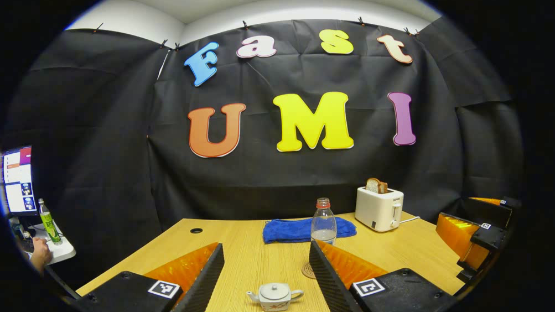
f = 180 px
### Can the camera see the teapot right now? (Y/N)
Y

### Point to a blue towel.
297,230

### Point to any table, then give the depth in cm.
242,247, 48.2 centimeters

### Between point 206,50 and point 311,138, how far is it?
91.7 centimeters

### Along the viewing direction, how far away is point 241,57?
82.8 centimeters

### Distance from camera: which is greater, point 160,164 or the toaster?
point 160,164

